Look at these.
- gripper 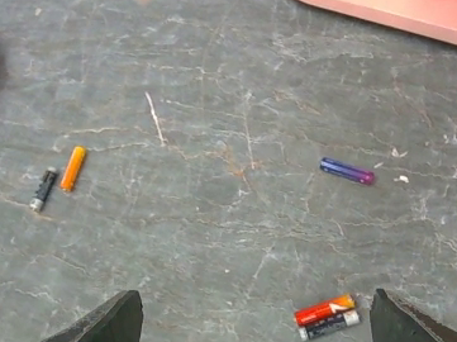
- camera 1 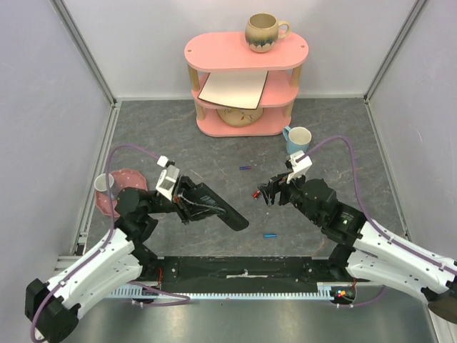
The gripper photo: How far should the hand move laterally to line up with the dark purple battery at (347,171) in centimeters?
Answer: 7.3 centimeters right
